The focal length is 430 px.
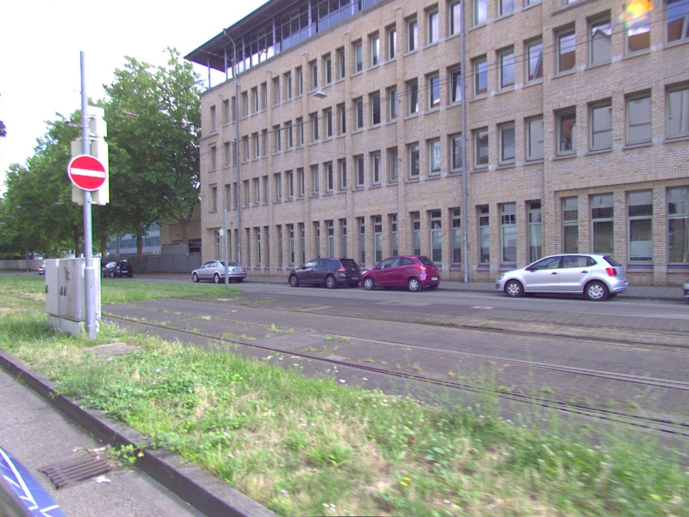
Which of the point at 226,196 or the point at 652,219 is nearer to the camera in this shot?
the point at 652,219

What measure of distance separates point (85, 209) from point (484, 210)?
3529 centimetres

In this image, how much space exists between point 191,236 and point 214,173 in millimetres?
11403

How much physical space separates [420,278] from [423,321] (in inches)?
301

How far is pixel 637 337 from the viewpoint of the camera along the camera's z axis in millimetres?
7248

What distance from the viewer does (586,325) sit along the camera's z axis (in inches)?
333

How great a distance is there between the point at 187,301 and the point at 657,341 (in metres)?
13.9

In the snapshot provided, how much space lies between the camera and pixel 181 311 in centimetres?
1272

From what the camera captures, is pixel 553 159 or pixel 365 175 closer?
pixel 553 159

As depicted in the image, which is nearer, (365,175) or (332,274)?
(332,274)

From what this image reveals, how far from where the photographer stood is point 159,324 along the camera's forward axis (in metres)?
9.80

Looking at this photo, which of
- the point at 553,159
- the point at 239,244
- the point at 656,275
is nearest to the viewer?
the point at 656,275

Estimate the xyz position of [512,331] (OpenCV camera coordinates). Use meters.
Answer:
(3.19, 1.33, 8.06)

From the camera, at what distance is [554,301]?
1308 centimetres

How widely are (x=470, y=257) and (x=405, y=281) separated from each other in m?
4.43

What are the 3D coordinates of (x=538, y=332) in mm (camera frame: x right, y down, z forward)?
(3505, 1304, 7686)

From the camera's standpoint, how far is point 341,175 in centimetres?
2635

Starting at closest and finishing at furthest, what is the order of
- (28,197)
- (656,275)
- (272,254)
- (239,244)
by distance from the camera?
1. (656,275)
2. (272,254)
3. (239,244)
4. (28,197)

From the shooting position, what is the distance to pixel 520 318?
952 cm

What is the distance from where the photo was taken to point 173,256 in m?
40.6

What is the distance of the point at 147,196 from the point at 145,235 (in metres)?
5.78

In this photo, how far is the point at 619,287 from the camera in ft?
40.2

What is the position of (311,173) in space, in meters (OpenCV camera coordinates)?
(-2.11, -5.37, 27.87)
